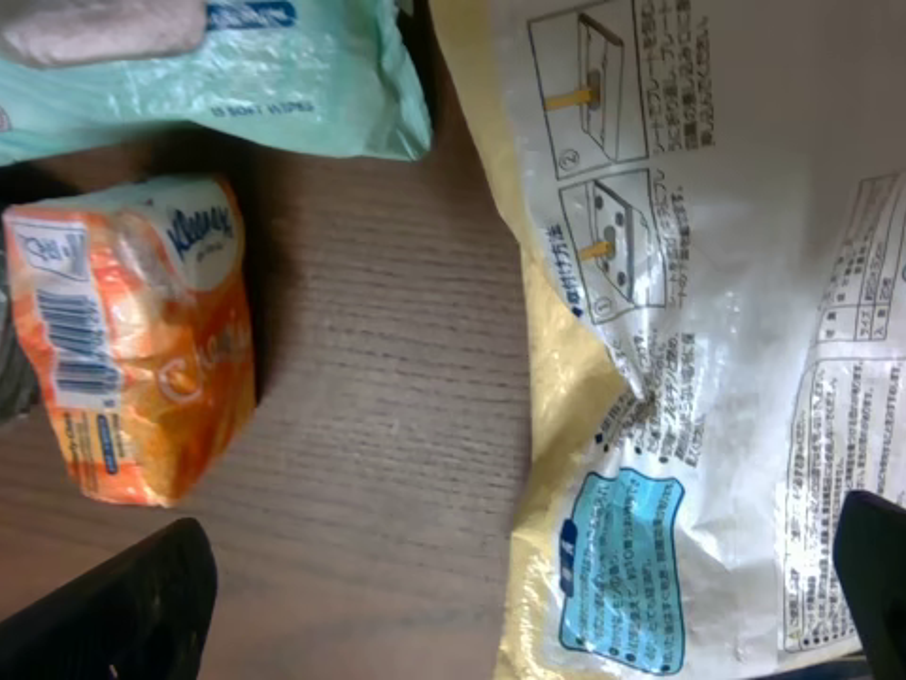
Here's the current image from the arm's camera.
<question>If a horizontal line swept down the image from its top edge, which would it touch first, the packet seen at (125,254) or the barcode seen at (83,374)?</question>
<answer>the packet</answer>
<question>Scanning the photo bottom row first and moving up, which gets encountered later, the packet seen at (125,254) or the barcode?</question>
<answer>the packet</answer>
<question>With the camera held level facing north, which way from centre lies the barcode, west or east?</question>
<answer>west</answer>
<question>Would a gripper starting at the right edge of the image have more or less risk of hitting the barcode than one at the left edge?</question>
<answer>less</answer>
